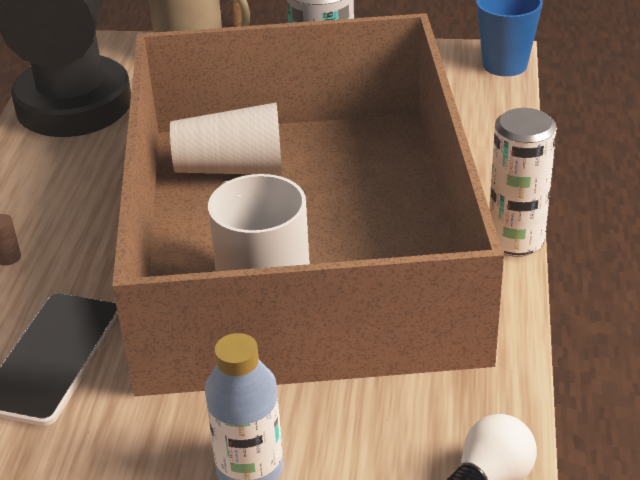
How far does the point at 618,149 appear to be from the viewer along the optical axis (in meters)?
2.307

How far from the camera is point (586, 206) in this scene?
7.103 feet

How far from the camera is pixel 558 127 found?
2.377 m

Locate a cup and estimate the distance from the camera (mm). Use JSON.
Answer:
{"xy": [507, 34], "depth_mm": 1290}

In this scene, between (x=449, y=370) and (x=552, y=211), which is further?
(x=552, y=211)

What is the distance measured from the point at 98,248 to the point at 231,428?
343mm

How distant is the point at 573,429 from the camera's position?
68.37 inches

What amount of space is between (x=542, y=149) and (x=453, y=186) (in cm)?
9.9

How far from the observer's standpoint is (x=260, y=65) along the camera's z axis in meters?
1.220

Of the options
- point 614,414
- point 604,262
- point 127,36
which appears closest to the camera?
point 127,36

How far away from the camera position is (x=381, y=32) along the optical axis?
47.51 inches

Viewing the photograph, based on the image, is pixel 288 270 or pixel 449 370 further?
pixel 449 370

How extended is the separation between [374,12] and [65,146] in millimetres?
1660

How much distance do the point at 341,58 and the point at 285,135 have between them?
0.102m

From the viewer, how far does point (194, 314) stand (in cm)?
90.6

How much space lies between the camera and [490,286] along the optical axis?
911mm

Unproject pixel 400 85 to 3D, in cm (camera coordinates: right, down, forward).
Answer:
(8.6, -16.6, 124.8)

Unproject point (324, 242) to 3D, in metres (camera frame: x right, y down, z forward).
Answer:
(0.004, 0.002, 1.101)

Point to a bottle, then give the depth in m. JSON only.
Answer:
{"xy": [243, 412], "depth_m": 0.819}
